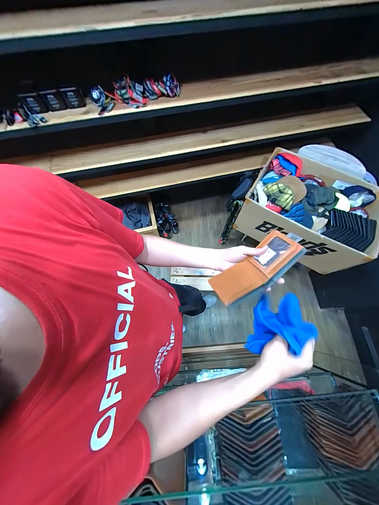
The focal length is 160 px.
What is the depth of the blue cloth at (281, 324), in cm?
34.4
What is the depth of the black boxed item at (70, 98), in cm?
66.7
